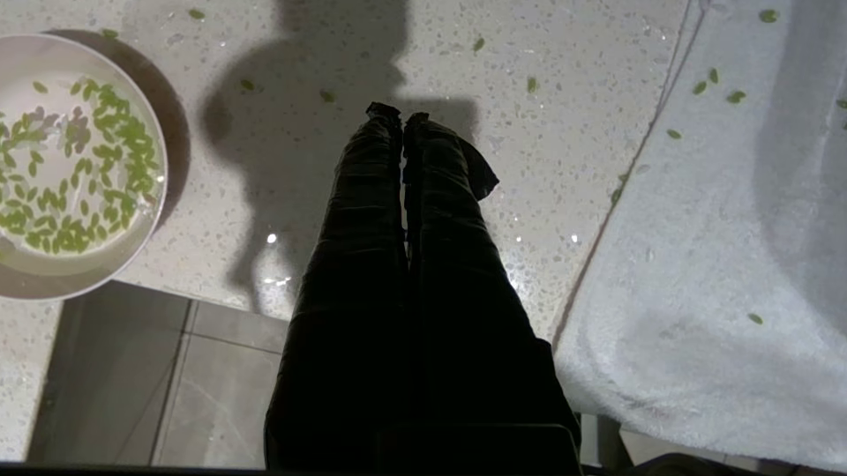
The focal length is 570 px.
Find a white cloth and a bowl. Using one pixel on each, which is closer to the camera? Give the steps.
White cloth: pixel (726, 240), depth ~ 33.4 cm
Bowl: pixel (28, 163), depth ~ 30.1 cm
Comparison: 30.1 < 33.4
Answer: bowl
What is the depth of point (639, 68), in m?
0.343
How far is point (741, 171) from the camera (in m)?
0.334
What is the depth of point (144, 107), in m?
0.288
